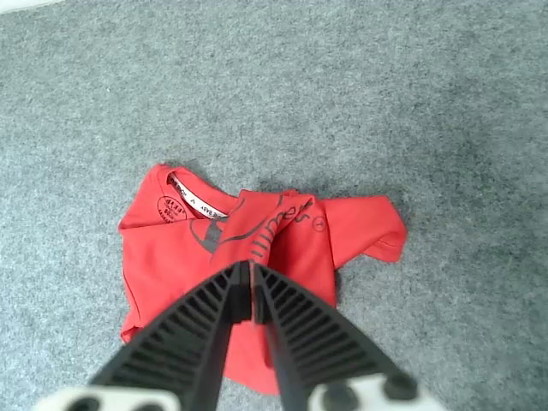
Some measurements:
### Need depth of the red shirt @ (x=172, y=248) from the camera. Answer in cm.
Around 33.2 centimeters.

### the depth at the point at (x=431, y=228)? Answer in cm.
Around 29.3 centimeters.

### Is it more than 20 centimeters from the camera to the point at (x=456, y=312)?
Yep.

### depth check: the point at (x=513, y=371) vs the point at (x=434, y=60), which is farther
The point at (x=434, y=60).

